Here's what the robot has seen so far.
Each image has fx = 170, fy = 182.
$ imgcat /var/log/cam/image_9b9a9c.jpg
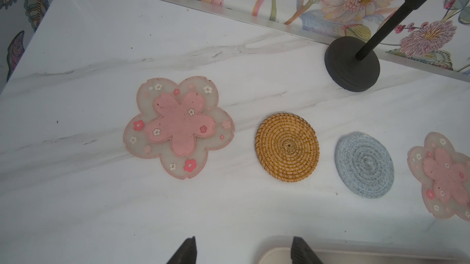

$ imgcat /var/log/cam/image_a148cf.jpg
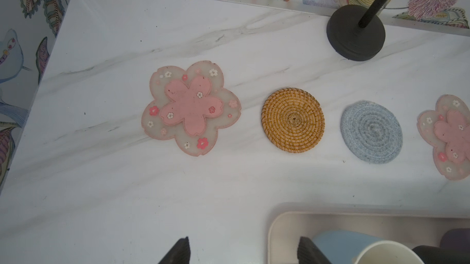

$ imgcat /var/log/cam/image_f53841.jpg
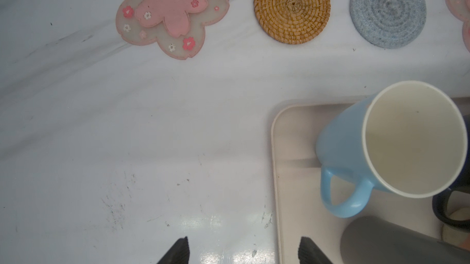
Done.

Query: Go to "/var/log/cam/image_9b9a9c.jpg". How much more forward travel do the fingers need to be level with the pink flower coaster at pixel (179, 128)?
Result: 18.4 cm
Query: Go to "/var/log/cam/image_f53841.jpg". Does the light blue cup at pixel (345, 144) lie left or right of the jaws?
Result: Right
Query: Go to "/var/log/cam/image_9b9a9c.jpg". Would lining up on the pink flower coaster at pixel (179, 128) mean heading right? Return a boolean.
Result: False
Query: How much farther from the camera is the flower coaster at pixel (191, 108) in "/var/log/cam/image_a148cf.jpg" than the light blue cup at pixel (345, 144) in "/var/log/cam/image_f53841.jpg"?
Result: 13.1 cm
